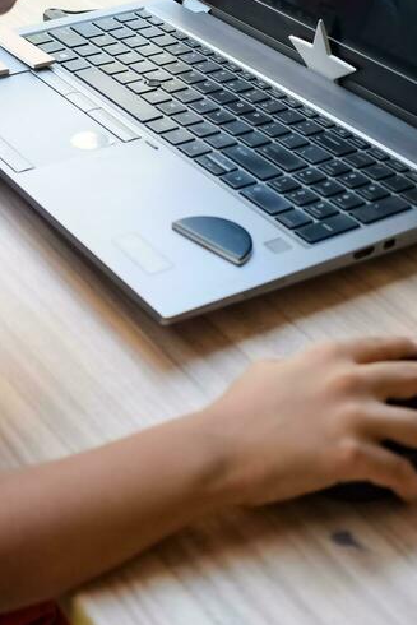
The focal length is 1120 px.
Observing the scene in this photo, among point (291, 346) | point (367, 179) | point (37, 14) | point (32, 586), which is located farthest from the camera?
point (37, 14)

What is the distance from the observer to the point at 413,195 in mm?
827

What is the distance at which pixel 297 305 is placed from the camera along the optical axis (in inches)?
29.7

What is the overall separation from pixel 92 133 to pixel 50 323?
224 mm

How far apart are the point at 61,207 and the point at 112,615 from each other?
0.34m

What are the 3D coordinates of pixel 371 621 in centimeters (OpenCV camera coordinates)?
(8, 14, 54)

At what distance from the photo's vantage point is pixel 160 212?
79 cm

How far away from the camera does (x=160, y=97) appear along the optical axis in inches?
37.3

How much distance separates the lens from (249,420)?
0.60 metres

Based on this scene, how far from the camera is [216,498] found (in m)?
0.58

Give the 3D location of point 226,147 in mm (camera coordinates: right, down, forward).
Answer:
(14, -130, 875)

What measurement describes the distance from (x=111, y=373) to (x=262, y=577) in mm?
177

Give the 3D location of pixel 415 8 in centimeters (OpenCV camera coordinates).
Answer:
(16, -24, 87)

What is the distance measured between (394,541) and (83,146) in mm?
426

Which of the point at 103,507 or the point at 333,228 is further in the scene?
the point at 333,228

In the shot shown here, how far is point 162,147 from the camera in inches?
34.5

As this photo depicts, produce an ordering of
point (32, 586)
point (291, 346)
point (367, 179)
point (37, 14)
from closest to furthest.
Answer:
point (32, 586) → point (291, 346) → point (367, 179) → point (37, 14)

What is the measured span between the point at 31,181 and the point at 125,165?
0.25 feet

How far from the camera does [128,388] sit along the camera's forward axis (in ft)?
2.22

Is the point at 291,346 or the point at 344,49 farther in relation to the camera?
the point at 344,49

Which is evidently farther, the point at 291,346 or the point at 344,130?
the point at 344,130

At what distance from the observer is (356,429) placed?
0.59 metres

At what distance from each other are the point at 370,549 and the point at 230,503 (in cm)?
7
